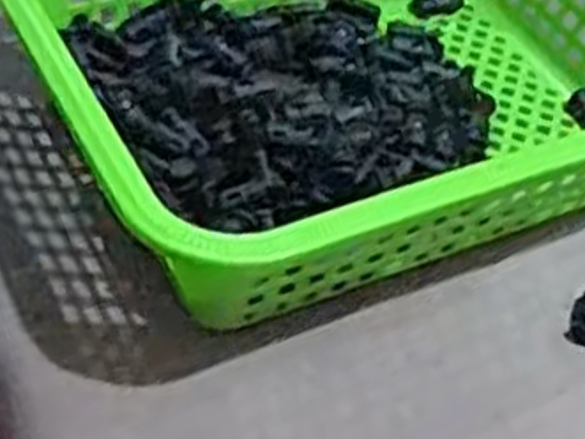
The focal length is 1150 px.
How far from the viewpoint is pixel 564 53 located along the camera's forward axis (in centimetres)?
57.9

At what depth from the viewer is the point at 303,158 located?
0.47 meters

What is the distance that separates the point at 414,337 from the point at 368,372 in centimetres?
2.7

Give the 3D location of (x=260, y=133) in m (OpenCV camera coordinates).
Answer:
(-0.013, -0.036, 0.483)

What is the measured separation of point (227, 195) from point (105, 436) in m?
0.10

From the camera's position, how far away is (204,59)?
0.53 meters

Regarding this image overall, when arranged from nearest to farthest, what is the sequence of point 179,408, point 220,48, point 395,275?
1. point 179,408
2. point 395,275
3. point 220,48

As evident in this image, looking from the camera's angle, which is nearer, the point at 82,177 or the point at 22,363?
the point at 22,363

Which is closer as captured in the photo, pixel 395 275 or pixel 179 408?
pixel 179 408

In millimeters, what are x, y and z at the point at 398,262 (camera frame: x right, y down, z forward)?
(43, 17, 463)

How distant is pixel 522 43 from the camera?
60.0 centimetres

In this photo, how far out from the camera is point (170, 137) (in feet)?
1.58

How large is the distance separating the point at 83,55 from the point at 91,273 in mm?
109

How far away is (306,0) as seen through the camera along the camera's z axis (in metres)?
0.58

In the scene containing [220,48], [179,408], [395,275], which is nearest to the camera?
[179,408]

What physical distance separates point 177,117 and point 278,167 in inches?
2.11

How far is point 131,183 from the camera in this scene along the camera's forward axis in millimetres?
401

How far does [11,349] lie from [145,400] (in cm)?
5.7

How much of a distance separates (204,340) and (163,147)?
0.276 ft

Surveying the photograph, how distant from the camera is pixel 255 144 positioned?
48.0 centimetres

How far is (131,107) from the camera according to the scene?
48.9cm

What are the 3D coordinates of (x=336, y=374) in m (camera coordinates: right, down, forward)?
(0.017, 0.059, 0.439)
